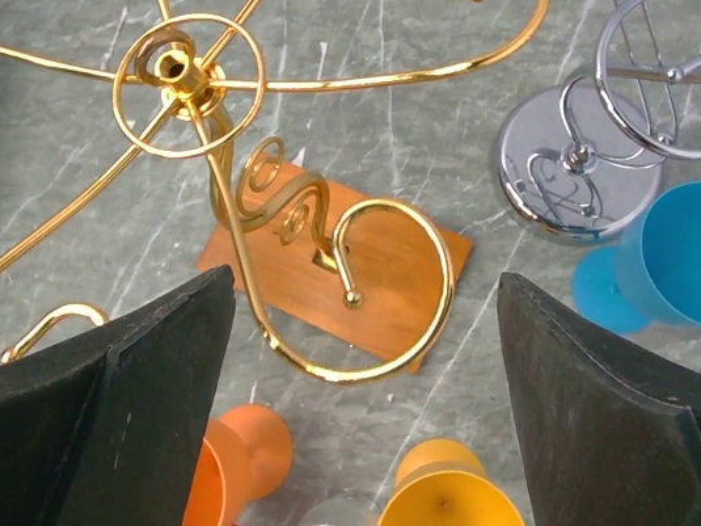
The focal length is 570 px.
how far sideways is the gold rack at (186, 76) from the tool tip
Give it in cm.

left: 6.0

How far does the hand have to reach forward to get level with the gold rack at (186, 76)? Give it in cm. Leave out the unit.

7.2

